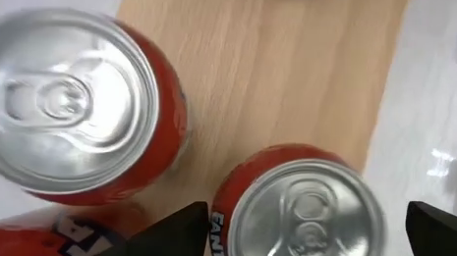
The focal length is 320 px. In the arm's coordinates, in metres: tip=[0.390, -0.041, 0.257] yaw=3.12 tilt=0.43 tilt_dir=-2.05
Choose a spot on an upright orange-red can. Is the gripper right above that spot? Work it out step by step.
Upright orange-red can: at (301, 229)
Spot straight below the gripper: (304, 214)
Gap right in the image ≈ -0.002 m
Gap up in the image ≈ -0.005 m
Image right, in the arm's axes = (cos(yaw), sin(yaw)) = (cos(3.12), sin(3.12)) = (-1.000, 0.022)
Image up, in the arm's axes = (-sin(yaw), cos(yaw)) = (-0.022, -1.000)
Move = gap right * image right + gap up * image up = -0.002 * (-1.000, 0.022) + (-0.005) * (-0.022, -1.000) = (0.002, 0.005) m
Goal = tip + move = (0.390, -0.041) + (0.002, 0.005) = (0.392, -0.036) m
Distance to move = sqrt(0.002^2 + 0.005^2) = 0.005 m
Lined up (within 0.02 m)? 0.005 < 0.02, so yes
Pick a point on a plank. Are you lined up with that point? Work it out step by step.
Plank: at (282, 87)
Spot straight below the gripper: (304, 214)
Gap right in the image ≈ 0.017 m (as if seen from straight overhead; perspective puts the point's pixel left of the landing spot)
Gap up in the image ≈ 0.074 m
Image right, in the arm's axes = (cos(yaw), sin(yaw)) = (cos(3.12), sin(3.12)) = (-1.000, 0.022)
Image up, in the arm's axes = (-sin(yaw), cos(yaw)) = (-0.022, -1.000)
Move = gap right * image right + gap up * image up = 0.017 * (-1.000, 0.022) + 0.074 * (-0.022, -1.000) = (-0.019, -0.074) m
Goal = tip + move = (0.390, -0.041) + (-0.019, -0.074) = (0.371, -0.115) m
Distance to move = sqrt((-0.019)^2 + (-0.074)^2) = 0.076 m
Lined up (within 0.02 m)? 0.076 >= 0.02, so no
